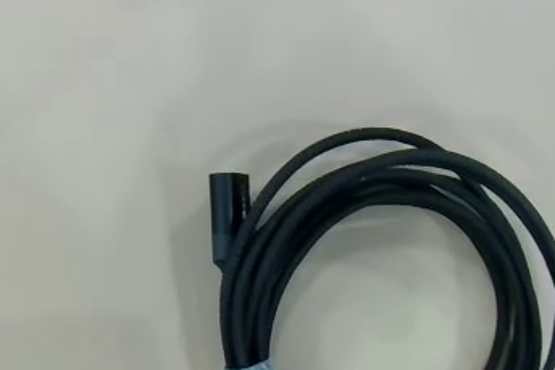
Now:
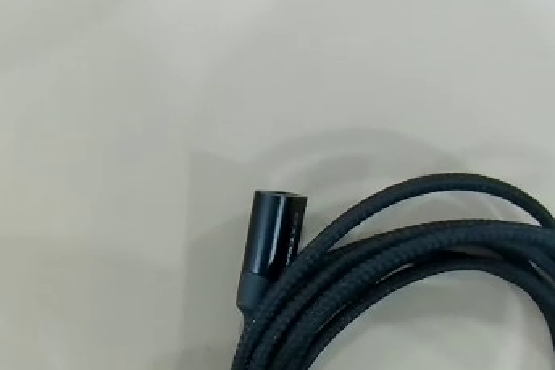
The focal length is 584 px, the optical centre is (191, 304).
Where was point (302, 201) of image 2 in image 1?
[245, 177]
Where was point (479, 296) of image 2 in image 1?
[405, 227]
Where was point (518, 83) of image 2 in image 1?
[398, 59]
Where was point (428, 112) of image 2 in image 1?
[330, 97]
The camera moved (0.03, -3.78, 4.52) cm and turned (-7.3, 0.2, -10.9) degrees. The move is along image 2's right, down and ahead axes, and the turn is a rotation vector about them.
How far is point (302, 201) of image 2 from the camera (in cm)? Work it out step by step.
Match in image 1: (245, 177)
Lens distortion: small
Without the rotation = (245, 177) rotated by (7.3, -0.2, 10.9) degrees = (276, 110)
Disparity in y = 110 - 201 = -91 px
Pixels from centre = 110 - 304 = -194 px
Depth = (focal length · move down - pixels from centre · move ahead) / disparity = (584 · (-3.78) - (-194) · 4.52) / (-91) = (-2207.52 - (-876.88)) / (-91) = -1330.64 / (-91) = 14.6 cm
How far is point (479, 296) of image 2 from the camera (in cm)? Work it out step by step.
Match in image 1: (405, 227)
Lens distortion: too large to triangulate
Depth by eye ≈ 16.3 cm
